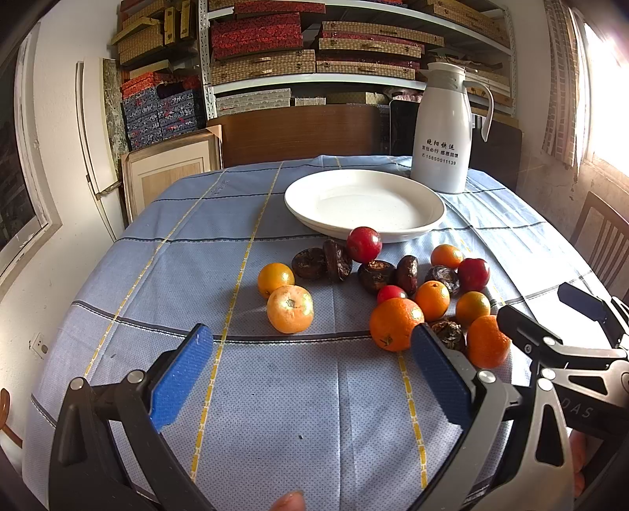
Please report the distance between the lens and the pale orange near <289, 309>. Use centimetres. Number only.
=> 20.3
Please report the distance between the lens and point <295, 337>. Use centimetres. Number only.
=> 20.6
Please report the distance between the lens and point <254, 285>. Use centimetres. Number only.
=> 26.0
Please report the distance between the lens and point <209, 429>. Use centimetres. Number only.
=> 13.5
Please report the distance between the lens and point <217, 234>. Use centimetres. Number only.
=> 35.1
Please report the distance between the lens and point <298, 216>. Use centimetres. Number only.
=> 30.9
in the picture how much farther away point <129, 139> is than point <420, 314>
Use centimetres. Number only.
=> 86.9
